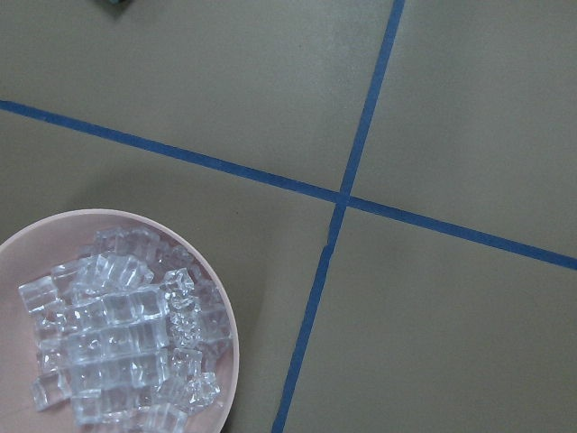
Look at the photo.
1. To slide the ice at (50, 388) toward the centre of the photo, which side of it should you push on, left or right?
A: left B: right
A
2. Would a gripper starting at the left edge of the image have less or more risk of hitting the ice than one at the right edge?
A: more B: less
A
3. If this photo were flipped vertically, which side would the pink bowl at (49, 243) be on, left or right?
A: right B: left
B
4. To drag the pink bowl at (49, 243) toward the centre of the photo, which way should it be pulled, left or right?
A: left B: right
B
